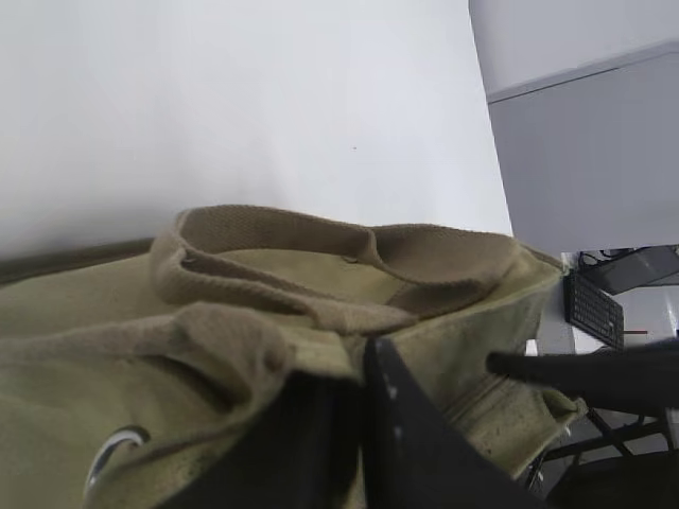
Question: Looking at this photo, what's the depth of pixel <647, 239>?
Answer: roughly 120.3 cm

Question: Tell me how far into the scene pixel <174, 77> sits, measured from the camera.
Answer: roughly 27.6 cm

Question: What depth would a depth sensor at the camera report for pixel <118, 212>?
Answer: roughly 25.0 cm

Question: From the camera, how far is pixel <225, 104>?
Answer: roughly 30.3 cm

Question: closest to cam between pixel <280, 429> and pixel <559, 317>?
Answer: pixel <280, 429>

